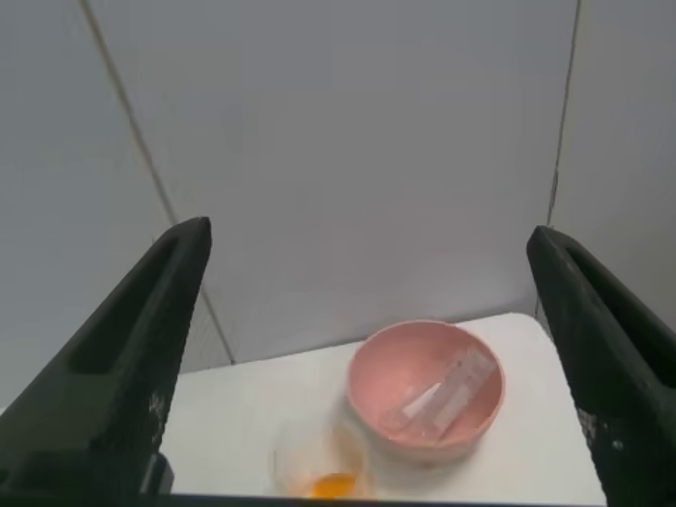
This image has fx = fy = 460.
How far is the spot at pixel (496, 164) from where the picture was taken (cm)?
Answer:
47.9 centimetres.
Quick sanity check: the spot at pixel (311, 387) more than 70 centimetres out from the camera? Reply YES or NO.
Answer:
NO.
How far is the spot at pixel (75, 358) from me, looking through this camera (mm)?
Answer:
77 millimetres.
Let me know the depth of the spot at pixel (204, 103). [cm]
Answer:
40.3 centimetres.
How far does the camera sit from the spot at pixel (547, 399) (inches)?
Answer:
18.9 inches.
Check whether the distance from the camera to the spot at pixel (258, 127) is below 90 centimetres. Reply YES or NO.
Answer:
YES.
